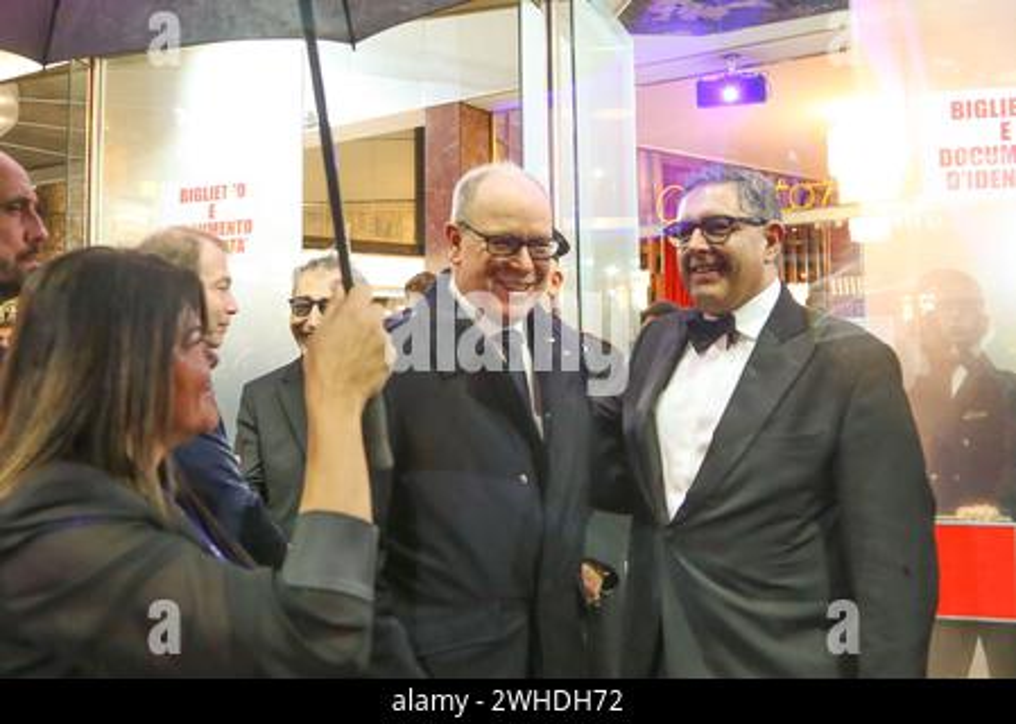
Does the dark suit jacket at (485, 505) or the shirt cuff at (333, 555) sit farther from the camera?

The dark suit jacket.

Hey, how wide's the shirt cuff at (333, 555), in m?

0.11 meters.

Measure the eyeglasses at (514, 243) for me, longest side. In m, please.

0.15 meters.

